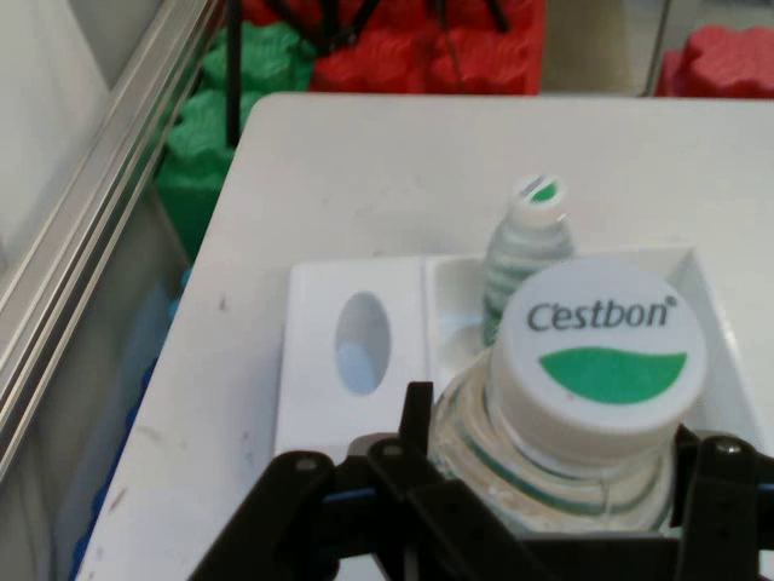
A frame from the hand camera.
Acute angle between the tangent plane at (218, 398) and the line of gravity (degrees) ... 90
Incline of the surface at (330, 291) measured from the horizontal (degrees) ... 2
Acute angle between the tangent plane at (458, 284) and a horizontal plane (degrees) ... 88
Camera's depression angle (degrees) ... 52
